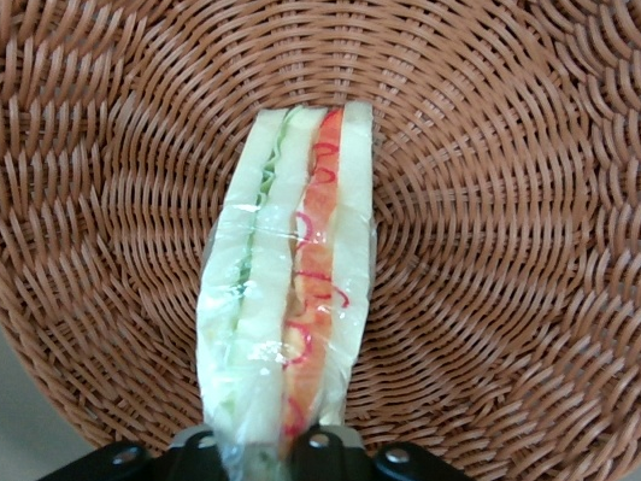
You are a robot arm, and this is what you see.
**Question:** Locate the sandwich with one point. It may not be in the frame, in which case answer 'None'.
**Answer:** (286, 285)

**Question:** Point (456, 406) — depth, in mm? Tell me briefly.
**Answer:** Maybe 223 millimetres.

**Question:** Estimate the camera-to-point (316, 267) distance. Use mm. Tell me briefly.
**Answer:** It's 147 millimetres away.

